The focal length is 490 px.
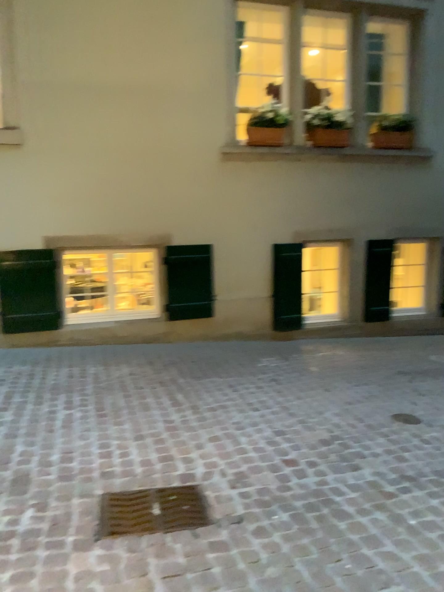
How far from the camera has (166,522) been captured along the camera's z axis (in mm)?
2158

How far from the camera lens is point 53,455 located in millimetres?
2730

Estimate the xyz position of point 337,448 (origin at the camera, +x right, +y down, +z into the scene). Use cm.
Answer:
(69, 95, 291)

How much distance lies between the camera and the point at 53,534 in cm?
204

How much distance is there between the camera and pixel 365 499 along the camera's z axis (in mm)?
2350

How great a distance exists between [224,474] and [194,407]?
3.09 feet

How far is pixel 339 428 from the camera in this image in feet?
10.5

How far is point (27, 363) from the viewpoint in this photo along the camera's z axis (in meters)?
4.38

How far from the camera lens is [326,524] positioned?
84.4 inches

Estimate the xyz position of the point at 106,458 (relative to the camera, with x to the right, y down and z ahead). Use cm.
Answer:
(-64, 94, 273)

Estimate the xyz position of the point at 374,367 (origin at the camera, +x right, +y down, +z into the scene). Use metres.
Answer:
(1.44, 0.73, 4.58)

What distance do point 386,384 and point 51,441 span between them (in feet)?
8.87

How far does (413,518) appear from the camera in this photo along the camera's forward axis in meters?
2.20

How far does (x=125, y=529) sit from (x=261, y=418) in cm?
143

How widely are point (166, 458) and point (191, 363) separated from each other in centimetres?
182

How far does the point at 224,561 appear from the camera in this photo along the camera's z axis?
1891mm
